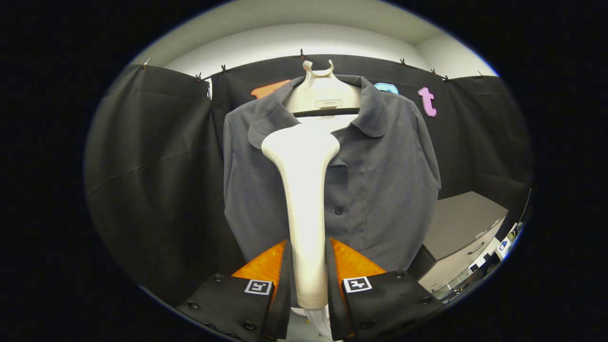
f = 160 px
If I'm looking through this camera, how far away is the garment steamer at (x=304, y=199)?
~12.9 cm

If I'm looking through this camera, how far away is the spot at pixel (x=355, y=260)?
~9.3 cm

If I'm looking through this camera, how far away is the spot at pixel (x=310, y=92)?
~24.5 cm

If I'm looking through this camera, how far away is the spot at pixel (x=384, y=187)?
~25.4 cm

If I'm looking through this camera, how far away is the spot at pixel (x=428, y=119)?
~88.3 cm

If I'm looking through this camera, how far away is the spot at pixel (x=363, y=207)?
~25.6 cm

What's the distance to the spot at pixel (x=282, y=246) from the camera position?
~12.4 cm

